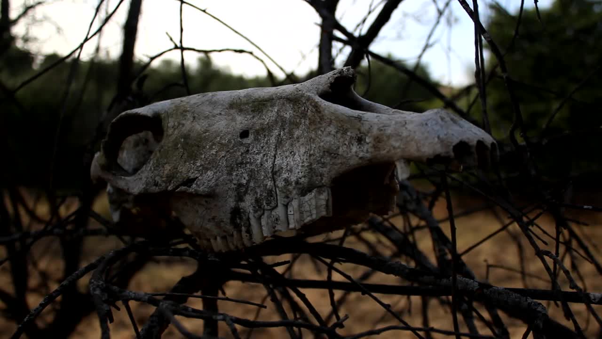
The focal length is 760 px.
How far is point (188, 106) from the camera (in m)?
0.780
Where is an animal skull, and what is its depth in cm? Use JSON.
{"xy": [275, 158], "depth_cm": 70.6}
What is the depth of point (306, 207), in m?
0.674
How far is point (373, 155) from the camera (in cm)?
64.1
